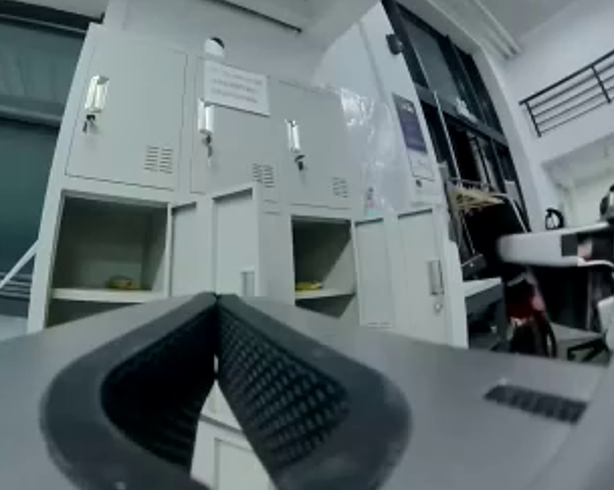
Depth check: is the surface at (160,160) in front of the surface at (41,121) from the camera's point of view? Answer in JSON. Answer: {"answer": true}
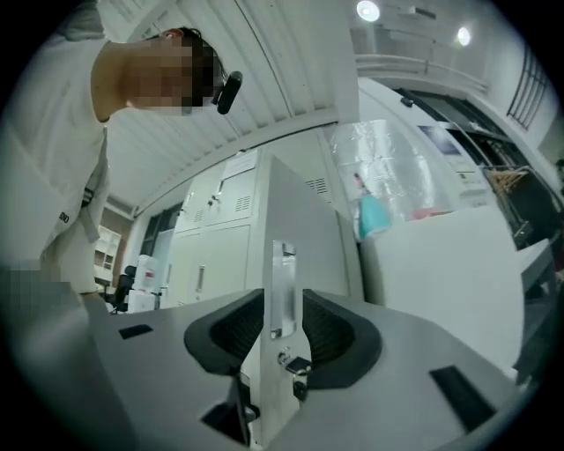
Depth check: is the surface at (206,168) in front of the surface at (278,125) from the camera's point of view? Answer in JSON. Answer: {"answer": false}
